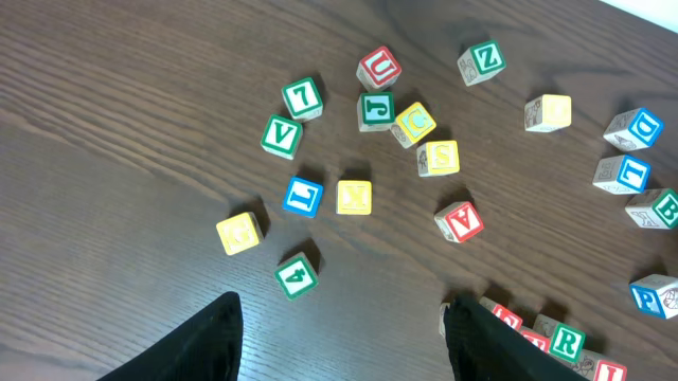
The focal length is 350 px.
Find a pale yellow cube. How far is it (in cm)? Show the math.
Pixel: (439, 152)
Edge pixels: (418, 160), (458, 156)
Size in pixels = sqrt((458 - 418)^2 + (160 - 156)^2) = 40 px
Physical size: about 3.7 cm
Distance from the camera = focal length * physical size / size in pixels = 350 * 3.7 / 40 = 32.4 cm
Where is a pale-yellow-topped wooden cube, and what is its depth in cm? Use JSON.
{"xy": [549, 109], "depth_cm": 33.3}
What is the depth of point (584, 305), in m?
0.355
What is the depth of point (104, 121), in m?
0.327
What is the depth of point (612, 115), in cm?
37.0
